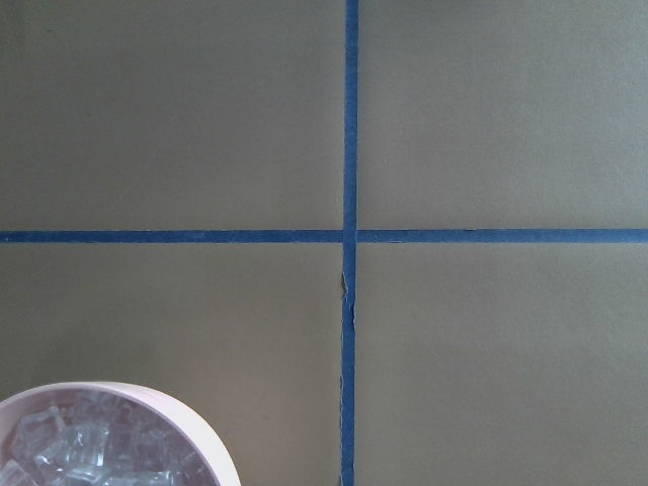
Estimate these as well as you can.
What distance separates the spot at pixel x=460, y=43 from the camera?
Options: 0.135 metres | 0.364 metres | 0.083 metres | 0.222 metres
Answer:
0.364 metres
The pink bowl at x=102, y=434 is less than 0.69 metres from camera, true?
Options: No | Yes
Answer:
Yes
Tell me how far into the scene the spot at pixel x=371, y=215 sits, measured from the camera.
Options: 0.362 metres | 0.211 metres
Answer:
0.362 metres
